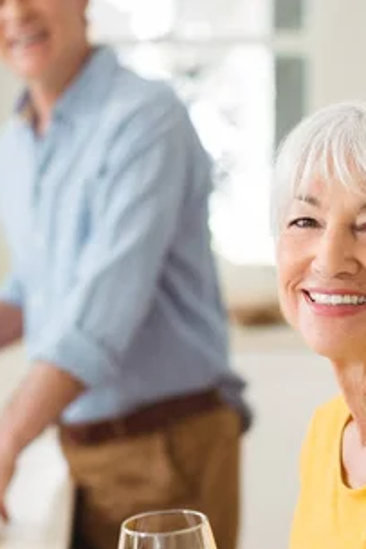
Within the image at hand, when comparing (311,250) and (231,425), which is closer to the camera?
(311,250)

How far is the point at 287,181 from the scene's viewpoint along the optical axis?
1.17 meters

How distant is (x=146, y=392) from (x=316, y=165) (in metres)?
0.92

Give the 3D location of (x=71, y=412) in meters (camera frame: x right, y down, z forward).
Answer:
(-0.18, 0.23, 2.01)

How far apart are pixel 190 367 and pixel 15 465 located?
0.41 m

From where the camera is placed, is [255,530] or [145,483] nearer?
[145,483]

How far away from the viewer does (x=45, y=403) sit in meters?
1.76

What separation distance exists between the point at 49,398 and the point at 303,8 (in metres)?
2.45

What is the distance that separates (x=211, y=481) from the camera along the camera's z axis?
2.05 meters

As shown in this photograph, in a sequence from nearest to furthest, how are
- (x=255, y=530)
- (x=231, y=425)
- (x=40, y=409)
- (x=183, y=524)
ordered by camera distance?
1. (x=183, y=524)
2. (x=40, y=409)
3. (x=231, y=425)
4. (x=255, y=530)

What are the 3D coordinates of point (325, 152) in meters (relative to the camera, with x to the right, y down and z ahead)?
(0.13, -0.11, 1.13)

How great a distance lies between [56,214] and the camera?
2008mm

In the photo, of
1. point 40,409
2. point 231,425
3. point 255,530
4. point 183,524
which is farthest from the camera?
point 255,530

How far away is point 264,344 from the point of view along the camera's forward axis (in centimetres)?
336

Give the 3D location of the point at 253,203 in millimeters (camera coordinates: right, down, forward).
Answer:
(225, -227, 3975)

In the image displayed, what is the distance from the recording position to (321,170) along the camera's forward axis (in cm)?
113

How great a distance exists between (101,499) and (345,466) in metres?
0.86

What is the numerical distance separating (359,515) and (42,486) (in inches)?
37.1

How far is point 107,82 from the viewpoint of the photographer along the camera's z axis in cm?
202

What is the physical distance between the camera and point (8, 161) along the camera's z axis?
222cm

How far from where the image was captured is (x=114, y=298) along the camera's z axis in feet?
5.96

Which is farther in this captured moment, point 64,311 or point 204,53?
point 204,53

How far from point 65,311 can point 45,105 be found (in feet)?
1.53
